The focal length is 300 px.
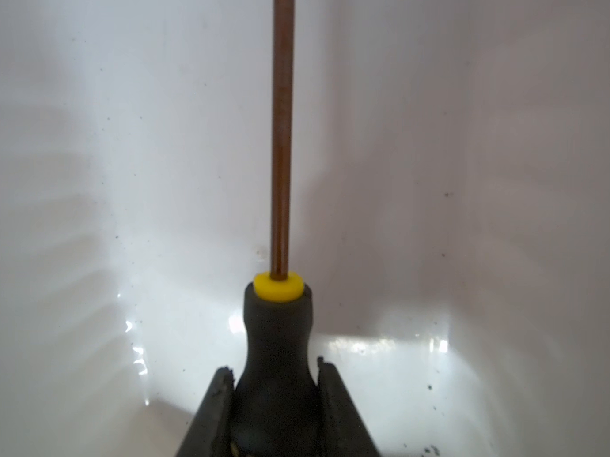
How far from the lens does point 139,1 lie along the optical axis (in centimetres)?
9.0

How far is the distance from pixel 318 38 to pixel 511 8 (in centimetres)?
4.6

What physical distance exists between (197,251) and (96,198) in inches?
1.78

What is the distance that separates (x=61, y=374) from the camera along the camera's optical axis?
0.10 meters

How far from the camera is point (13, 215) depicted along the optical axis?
0.09 meters

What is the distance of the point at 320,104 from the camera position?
92 mm

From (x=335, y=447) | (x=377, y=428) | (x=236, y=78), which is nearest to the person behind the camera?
(x=335, y=447)

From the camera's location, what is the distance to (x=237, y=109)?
3.76 inches

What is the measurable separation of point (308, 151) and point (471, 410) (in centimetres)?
9.5

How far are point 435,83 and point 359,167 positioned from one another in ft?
0.09

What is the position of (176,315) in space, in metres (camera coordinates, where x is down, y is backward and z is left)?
(0.035, -0.121, 0.055)

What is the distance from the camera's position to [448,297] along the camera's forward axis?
10.2 centimetres

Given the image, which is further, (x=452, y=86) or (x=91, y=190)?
(x=91, y=190)

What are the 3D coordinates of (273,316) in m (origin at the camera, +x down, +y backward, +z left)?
(0.021, -0.077, 0.009)

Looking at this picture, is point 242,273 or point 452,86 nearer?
point 452,86

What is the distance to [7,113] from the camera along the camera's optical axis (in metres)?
0.08

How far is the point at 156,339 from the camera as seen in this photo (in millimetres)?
126

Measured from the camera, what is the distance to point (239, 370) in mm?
123

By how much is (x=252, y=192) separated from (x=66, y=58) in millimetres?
79

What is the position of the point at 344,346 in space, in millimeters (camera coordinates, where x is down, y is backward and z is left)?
(41, -114, -14)

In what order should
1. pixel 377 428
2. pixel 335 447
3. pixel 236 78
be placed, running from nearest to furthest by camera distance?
pixel 335 447 < pixel 236 78 < pixel 377 428

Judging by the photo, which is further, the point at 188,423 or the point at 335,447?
the point at 188,423
